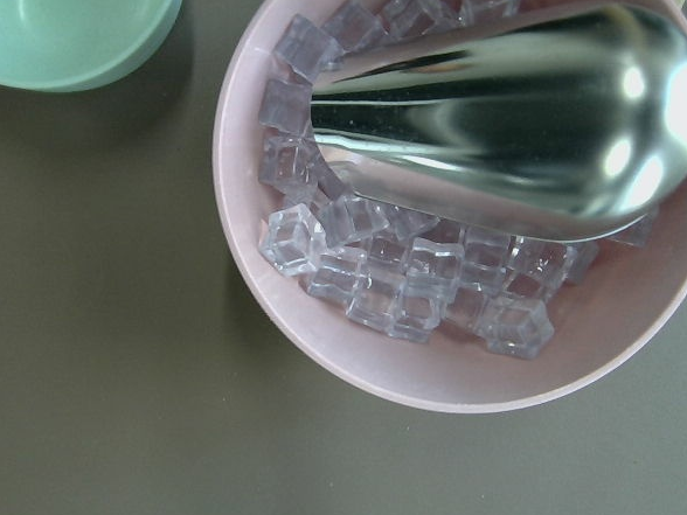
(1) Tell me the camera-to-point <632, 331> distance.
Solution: The depth is 23.7 centimeters.
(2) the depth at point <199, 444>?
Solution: Depth: 31.0 centimeters.
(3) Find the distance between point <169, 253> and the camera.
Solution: It's roughly 30.9 centimeters from the lens.
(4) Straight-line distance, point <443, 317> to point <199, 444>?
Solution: Roughly 15.9 centimeters.
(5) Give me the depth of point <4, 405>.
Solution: Somewhere near 30.8 centimeters.
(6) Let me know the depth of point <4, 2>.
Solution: Looks like 30.8 centimeters.
